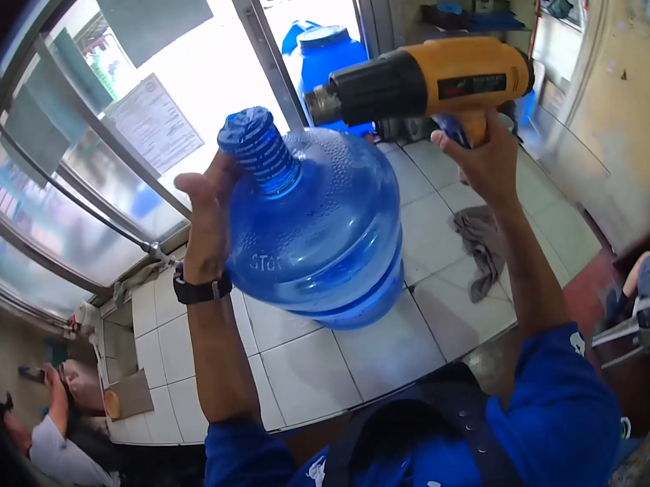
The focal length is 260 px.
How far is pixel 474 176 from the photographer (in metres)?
0.250

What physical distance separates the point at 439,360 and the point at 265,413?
1.432ft

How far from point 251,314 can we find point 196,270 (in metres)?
0.460

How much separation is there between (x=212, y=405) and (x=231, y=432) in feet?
0.139

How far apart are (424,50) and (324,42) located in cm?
42.9

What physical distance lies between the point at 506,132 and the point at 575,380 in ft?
0.973

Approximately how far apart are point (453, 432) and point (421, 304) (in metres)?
0.365

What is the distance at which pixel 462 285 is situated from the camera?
53.0 cm

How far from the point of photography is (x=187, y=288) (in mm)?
243

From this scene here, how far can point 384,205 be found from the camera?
0.279m

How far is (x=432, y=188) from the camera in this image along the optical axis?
66.7 cm

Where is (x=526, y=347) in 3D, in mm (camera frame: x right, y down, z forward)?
(287, 155, 270)

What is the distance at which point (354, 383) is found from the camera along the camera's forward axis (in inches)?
20.24

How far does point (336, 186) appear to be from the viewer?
266 millimetres

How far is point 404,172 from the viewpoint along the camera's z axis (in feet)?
2.326

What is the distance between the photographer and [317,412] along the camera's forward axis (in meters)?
0.509

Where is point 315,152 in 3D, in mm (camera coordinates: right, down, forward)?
(-12, -106, 292)

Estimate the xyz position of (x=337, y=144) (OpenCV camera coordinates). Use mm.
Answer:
(13, -120, 298)
